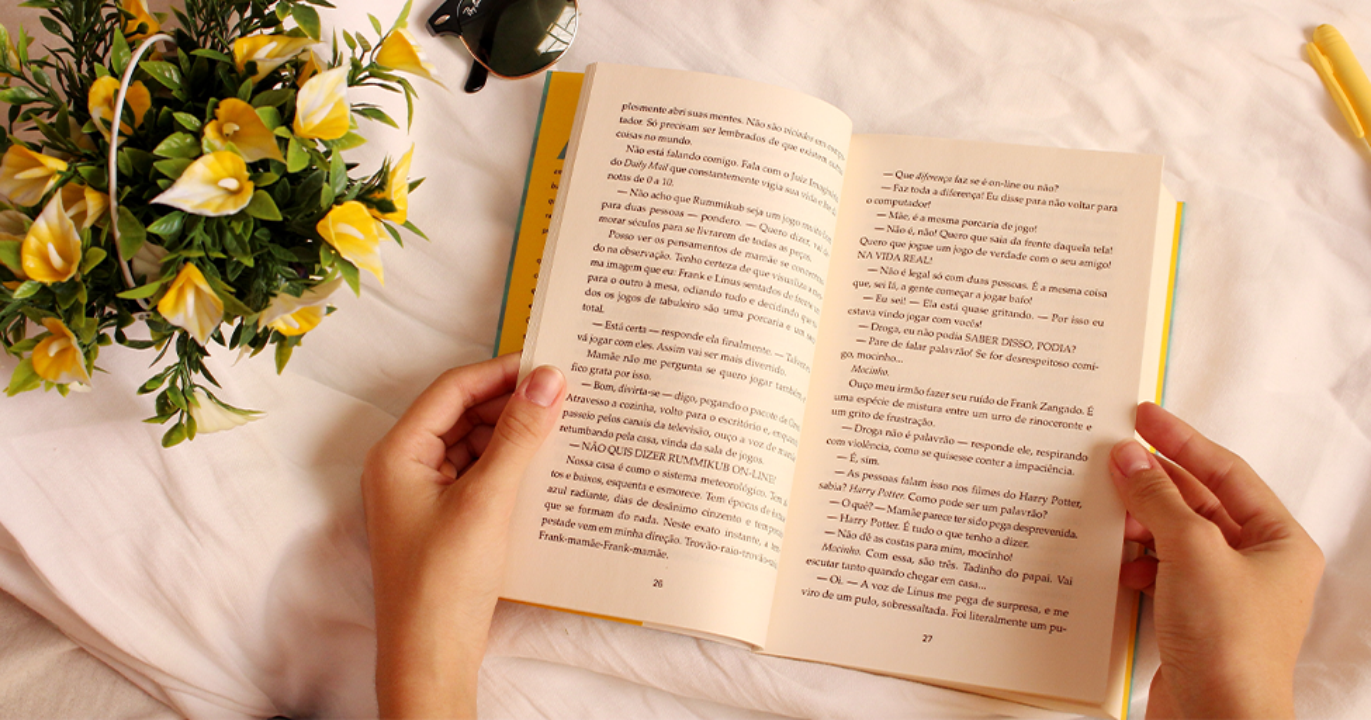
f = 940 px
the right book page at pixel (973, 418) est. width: 5.1 inches
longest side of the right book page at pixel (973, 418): 8.6 inches
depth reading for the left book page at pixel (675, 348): 14.5 inches
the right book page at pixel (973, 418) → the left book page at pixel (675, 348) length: 4.9 inches
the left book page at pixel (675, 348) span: 8.5 inches
